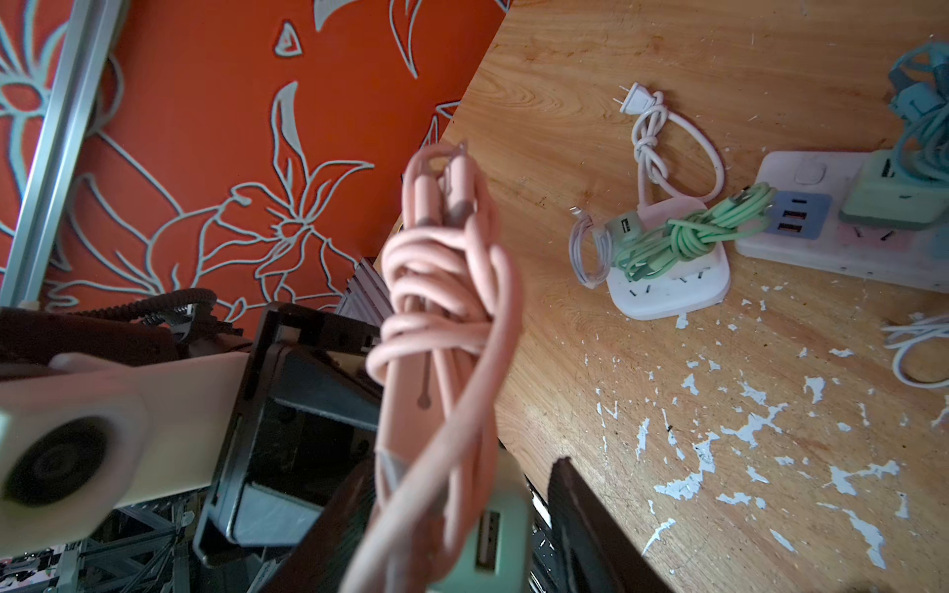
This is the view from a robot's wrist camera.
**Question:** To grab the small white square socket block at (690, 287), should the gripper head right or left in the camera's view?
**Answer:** right

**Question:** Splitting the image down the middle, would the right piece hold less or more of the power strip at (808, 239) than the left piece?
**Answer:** more

